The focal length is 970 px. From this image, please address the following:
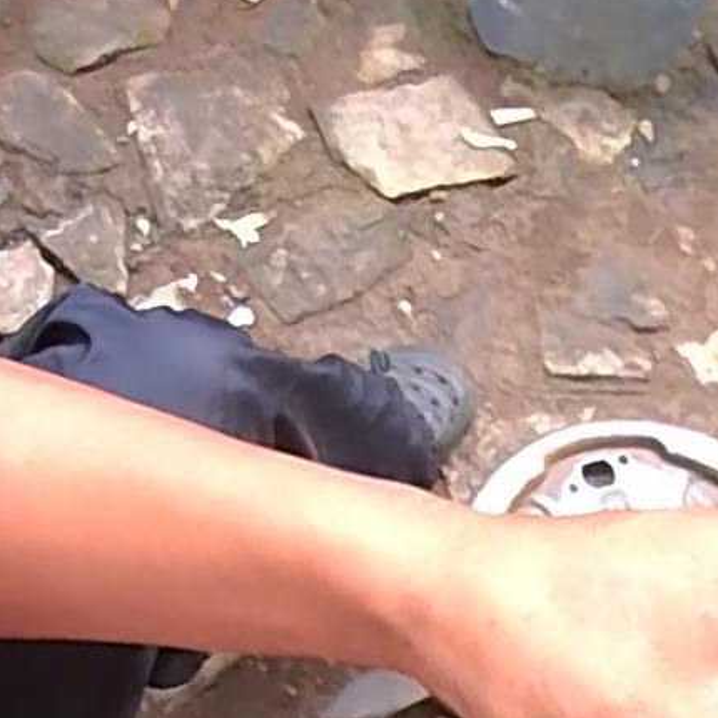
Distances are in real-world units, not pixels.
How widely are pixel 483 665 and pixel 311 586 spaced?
47mm

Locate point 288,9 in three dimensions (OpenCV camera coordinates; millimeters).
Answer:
(-83, -409, 1091)

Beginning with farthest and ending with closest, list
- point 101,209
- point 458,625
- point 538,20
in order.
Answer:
point 538,20
point 101,209
point 458,625

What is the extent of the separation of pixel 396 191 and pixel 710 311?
317mm

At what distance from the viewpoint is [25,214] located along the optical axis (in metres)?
0.931

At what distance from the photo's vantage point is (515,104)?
3.431ft

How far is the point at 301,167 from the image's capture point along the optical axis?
0.995 metres

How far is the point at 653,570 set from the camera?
9.04 inches

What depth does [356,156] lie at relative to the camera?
997 mm

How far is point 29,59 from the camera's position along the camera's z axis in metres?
1.029

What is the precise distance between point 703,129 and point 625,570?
919 millimetres

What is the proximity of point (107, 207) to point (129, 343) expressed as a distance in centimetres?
62.2

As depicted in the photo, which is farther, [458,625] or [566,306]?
[566,306]

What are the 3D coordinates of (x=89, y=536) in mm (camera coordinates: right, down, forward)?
(-74, 47, 269)

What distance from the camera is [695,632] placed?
223mm

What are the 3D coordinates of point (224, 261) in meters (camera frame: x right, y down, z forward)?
(-0.133, -0.097, 0.946)

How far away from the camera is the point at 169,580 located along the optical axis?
267 mm

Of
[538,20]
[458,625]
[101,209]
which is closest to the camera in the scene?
[458,625]

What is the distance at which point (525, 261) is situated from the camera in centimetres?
96.7

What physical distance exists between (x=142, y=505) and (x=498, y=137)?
0.819m

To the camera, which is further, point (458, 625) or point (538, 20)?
point (538, 20)
